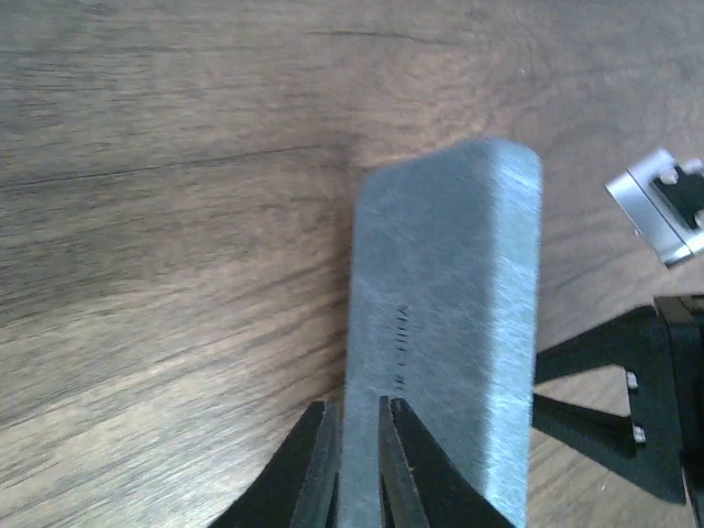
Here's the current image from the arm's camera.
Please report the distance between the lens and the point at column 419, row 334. 12.2 centimetres
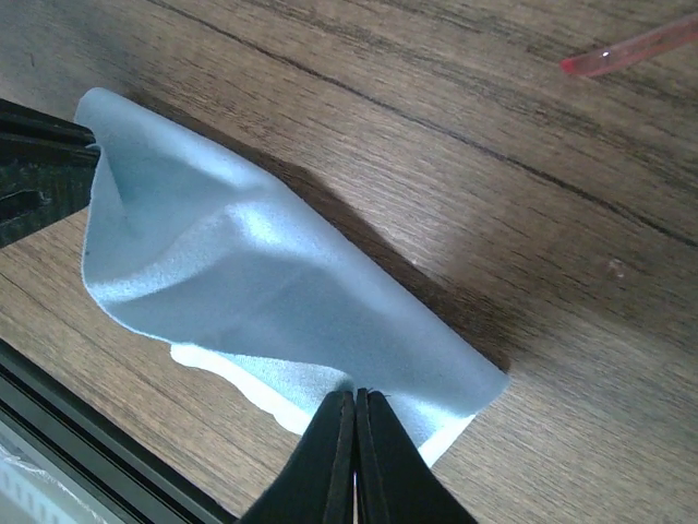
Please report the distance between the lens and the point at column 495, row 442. 11.6 centimetres
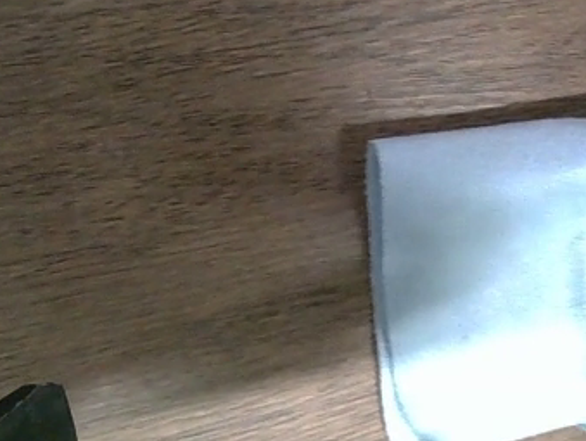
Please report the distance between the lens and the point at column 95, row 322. 11.2 centimetres
